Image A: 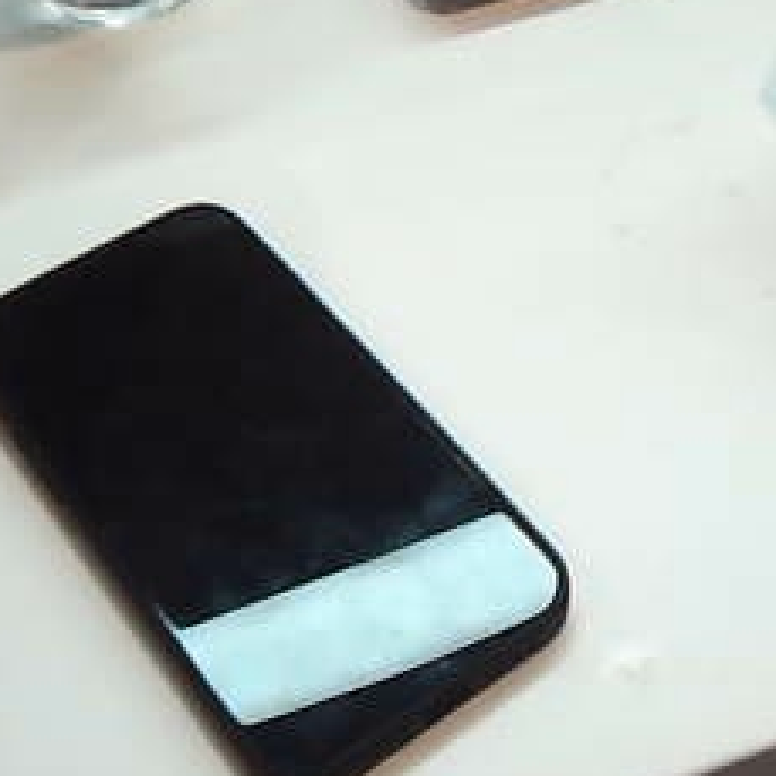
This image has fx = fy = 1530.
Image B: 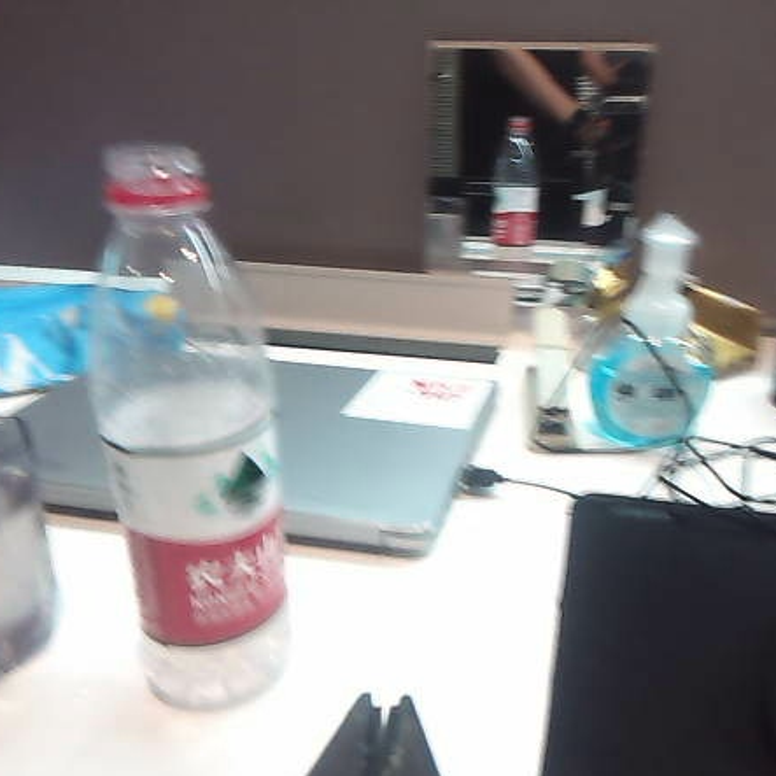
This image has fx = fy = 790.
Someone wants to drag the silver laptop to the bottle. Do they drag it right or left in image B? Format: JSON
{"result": "left"}

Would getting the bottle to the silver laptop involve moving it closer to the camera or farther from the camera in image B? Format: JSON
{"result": "farther"}

